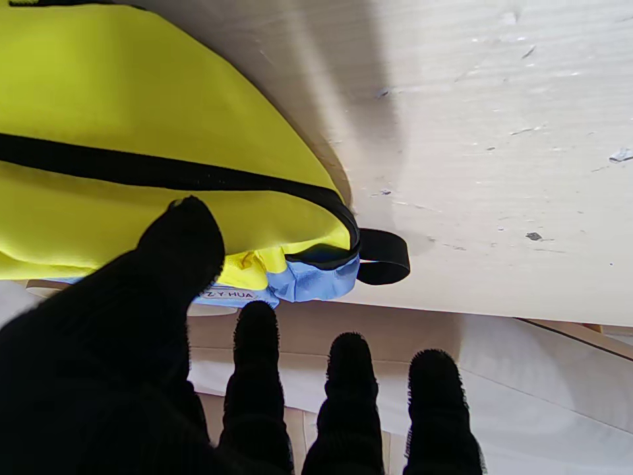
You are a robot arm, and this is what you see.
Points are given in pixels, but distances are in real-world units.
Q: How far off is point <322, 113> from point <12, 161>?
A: 12.9 centimeters
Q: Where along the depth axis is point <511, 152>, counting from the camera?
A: 19.3 centimeters
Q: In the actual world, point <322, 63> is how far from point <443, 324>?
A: 51.3 centimeters
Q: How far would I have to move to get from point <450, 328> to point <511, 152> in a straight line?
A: 43.7 centimeters
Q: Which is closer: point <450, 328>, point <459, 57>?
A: Point <459, 57>
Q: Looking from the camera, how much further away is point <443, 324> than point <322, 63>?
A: 43.0 centimeters
